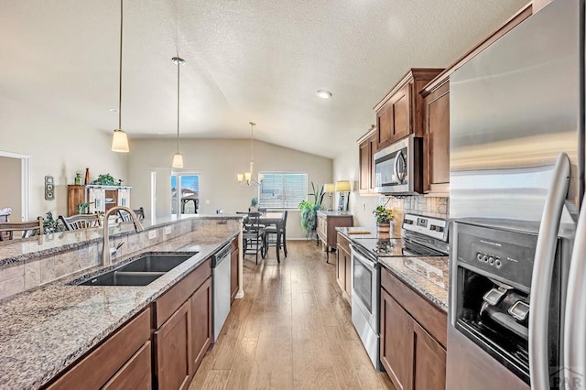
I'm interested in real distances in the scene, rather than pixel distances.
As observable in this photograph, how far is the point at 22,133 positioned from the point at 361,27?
6.05 meters

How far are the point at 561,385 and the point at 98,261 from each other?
7.13ft

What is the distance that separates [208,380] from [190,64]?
3480 millimetres

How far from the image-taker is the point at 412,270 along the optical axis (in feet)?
5.60

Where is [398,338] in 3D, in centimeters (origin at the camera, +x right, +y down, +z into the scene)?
(64, 86, 176)

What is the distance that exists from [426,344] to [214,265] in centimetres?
167

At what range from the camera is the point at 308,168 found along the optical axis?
8.38 meters

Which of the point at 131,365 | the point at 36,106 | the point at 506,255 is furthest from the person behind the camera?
the point at 36,106

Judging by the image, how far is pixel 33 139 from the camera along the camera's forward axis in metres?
5.33

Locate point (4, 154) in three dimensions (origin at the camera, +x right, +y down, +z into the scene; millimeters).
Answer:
(-4713, -665, 4754)

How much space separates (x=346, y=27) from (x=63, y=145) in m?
6.44

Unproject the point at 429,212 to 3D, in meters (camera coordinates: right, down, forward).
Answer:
(1.25, 0.16, 2.66)

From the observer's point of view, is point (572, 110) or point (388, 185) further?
point (388, 185)

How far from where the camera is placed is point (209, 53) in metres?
3.27

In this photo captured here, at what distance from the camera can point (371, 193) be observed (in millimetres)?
3600

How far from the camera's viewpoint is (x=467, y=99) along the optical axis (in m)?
0.94

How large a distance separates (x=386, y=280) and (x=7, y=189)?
259 inches

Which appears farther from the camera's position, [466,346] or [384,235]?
[384,235]

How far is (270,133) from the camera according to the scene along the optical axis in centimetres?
696

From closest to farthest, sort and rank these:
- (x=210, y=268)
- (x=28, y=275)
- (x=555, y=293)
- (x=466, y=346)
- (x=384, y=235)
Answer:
(x=555, y=293), (x=466, y=346), (x=28, y=275), (x=210, y=268), (x=384, y=235)

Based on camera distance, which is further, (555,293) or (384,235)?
(384,235)

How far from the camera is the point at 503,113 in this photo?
2.58 feet

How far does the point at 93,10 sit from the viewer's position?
255 cm
